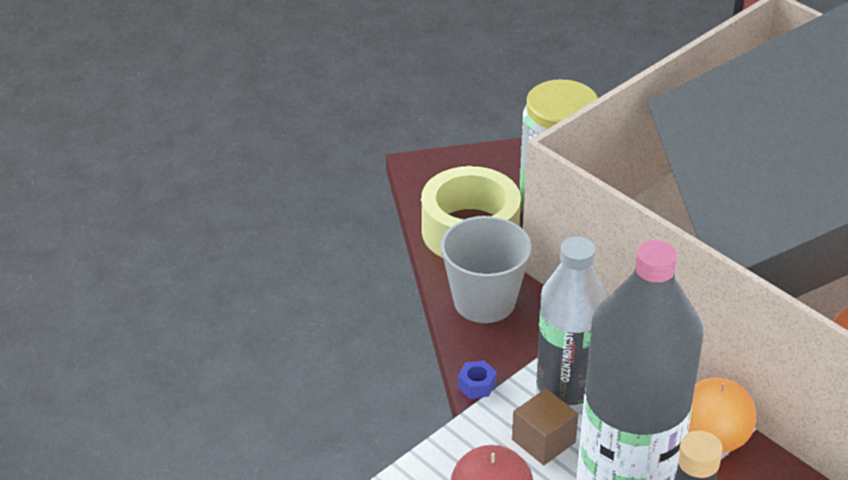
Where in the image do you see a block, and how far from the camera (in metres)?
[544,426], 1.328 metres

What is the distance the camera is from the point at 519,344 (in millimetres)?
1466

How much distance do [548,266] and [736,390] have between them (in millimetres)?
261

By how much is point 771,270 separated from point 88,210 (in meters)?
1.75

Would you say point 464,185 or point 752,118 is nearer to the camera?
point 752,118

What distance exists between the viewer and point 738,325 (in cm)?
132.9

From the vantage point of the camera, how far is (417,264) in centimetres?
155.8

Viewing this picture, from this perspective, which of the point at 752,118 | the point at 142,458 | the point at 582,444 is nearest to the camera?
the point at 582,444

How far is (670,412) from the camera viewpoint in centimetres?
116.0

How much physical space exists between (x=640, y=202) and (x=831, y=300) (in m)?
0.24

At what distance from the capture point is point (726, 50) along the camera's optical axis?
161.5 cm

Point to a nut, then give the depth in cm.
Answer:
(479, 373), 142.7 cm

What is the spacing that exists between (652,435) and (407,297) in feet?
4.80

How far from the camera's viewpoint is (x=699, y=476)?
1063mm

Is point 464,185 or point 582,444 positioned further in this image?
point 464,185

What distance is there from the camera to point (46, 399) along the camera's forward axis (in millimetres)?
2441

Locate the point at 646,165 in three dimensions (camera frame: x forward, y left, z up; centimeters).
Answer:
(161.6, -24.6, 8.2)

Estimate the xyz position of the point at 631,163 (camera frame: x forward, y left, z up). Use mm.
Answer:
(1591, -226, 83)

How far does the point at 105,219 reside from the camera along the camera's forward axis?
9.146ft
